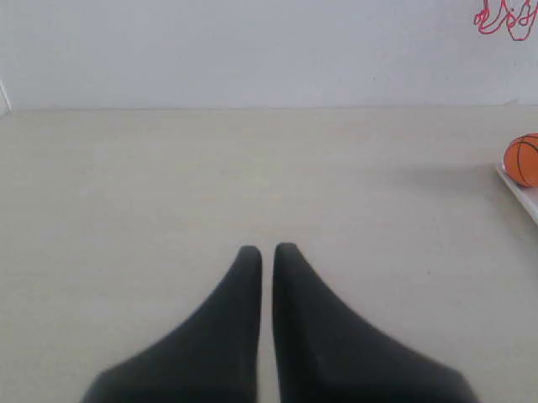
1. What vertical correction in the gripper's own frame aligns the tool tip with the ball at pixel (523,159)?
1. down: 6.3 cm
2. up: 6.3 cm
1
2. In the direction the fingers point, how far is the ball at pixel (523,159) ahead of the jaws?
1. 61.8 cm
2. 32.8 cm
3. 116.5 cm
2
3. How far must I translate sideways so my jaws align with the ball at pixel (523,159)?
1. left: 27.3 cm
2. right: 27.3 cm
2
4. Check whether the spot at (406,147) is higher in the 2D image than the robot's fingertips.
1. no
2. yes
2
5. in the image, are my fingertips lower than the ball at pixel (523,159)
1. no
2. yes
2
